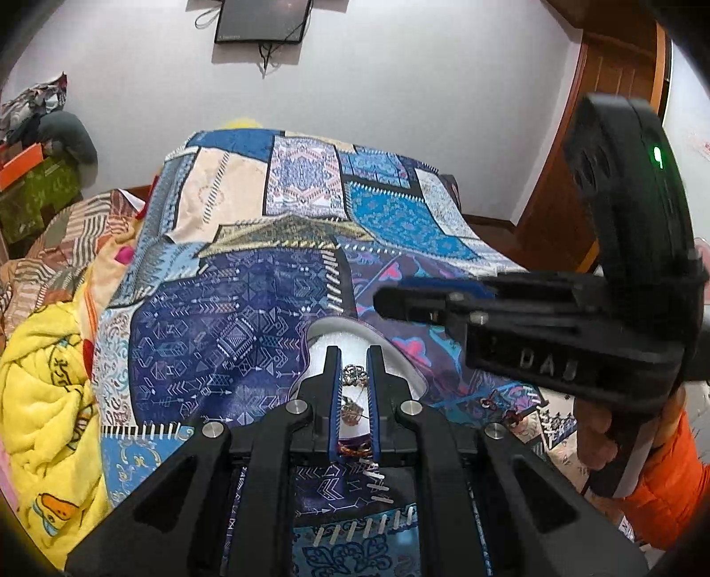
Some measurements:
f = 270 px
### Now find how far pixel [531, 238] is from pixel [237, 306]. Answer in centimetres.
224.2 centimetres.

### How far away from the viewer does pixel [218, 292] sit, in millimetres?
217 millimetres.

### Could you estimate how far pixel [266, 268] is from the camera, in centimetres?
24.2 centimetres.

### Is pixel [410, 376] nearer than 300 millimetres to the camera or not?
Yes.

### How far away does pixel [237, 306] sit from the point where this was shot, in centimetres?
21.1 centimetres.

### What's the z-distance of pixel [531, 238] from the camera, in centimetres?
183.4 centimetres.

